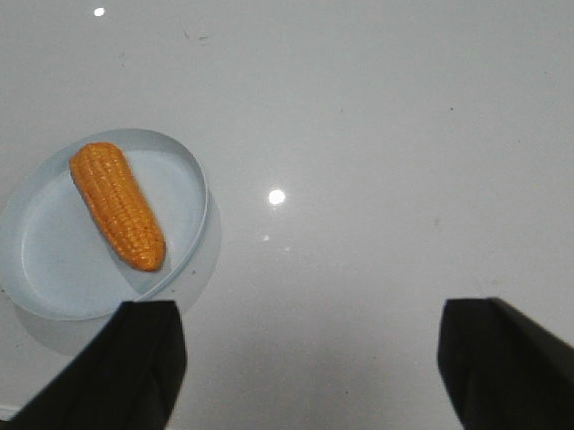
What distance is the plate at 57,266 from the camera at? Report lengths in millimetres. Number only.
418

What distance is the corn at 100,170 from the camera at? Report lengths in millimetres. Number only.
410

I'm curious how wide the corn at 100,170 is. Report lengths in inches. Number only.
1.6

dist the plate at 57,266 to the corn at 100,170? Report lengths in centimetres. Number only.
8.9

